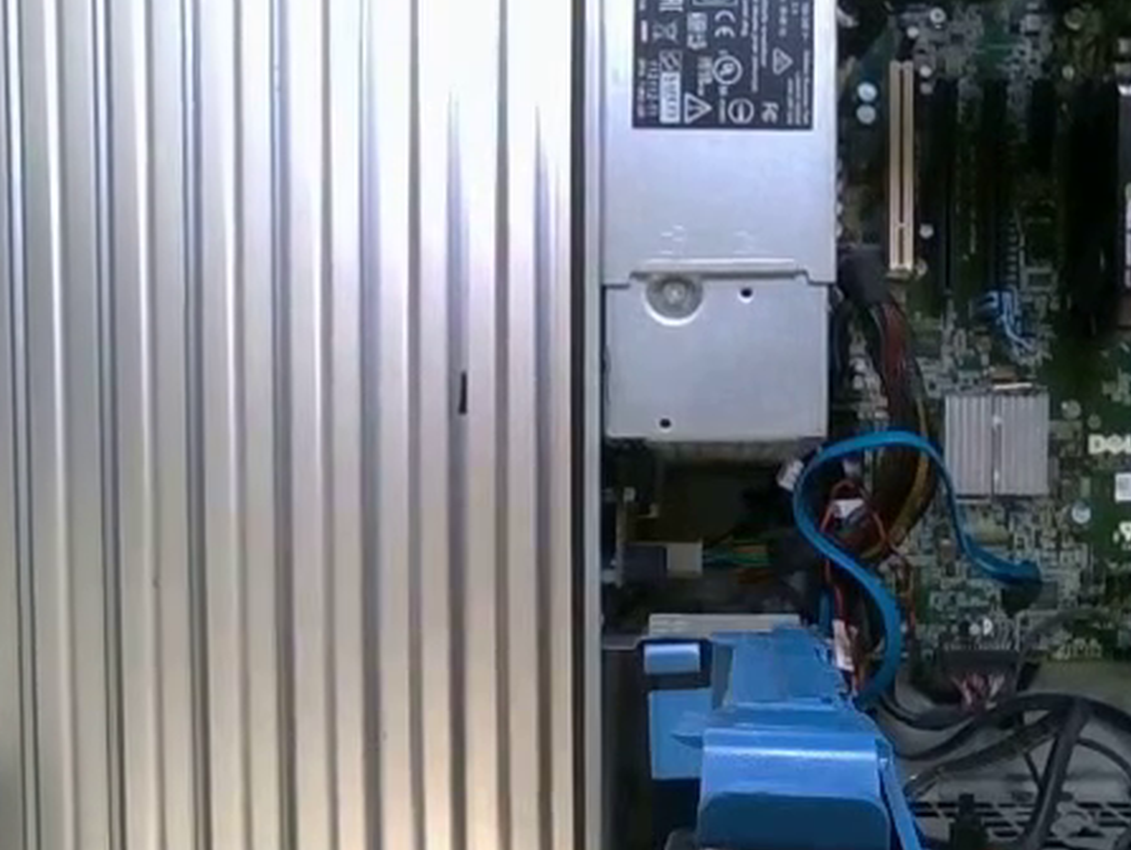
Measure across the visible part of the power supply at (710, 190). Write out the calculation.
Real span ~ 6.4 cm
Opposite edges: (601, 190), (832, 192)
Apparent span = sqrt((832 - 601)**2 + (192 - 190)**2) = 231 px
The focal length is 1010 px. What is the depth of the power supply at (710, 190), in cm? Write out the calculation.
Distance = focal length * real span / apparent span = 1010 * 6.4 / 231 = 28.0 cm
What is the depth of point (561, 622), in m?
0.446
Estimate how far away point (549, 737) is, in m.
0.447
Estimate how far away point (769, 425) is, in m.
0.280
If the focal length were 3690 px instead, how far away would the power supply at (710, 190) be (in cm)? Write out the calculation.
Distance = focal length * real span / apparent span = 3690 * 6.4 / 231 = 102.2 cm
